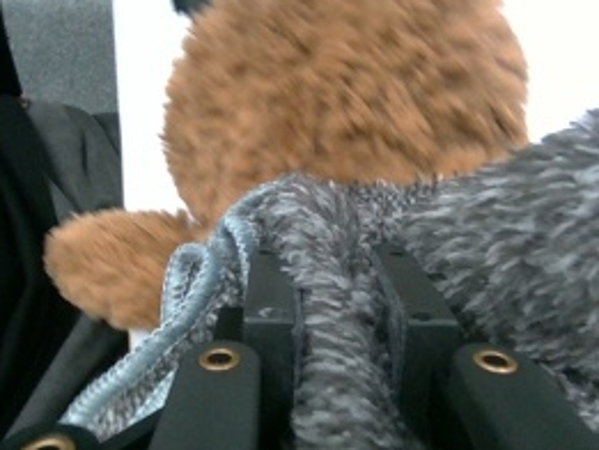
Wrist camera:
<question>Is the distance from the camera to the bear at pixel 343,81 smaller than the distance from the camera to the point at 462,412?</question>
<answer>no</answer>
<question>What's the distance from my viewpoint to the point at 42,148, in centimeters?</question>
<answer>~36 cm</answer>
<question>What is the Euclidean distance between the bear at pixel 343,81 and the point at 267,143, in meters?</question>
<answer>~0.03 m</answer>
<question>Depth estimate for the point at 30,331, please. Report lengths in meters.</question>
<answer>~0.29 m</answer>
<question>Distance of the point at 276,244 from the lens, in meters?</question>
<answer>~0.11 m</answer>
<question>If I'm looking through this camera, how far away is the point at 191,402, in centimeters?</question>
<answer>~6 cm</answer>
